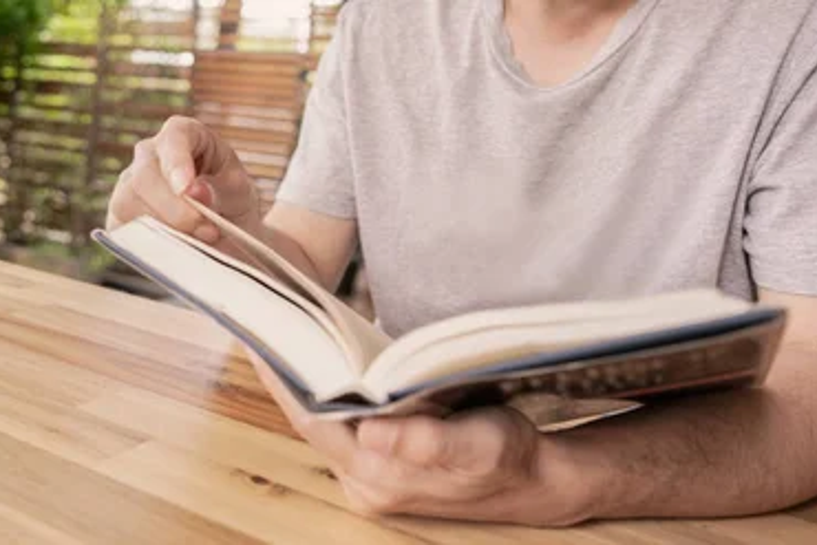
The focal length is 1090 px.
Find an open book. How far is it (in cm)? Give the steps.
Location: (451, 347)
Opposite edges: (93, 234), (762, 367)
Span in pixels = √((762 - 93)² + (367 - 234)²) = 682 px
True span ≈ 28.0 cm
Distance = focal length · true span / span in pixels = 1090 · 28.0 / 682 = 44.8 cm
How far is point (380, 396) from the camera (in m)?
0.45
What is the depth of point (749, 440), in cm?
55.6
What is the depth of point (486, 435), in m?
0.49
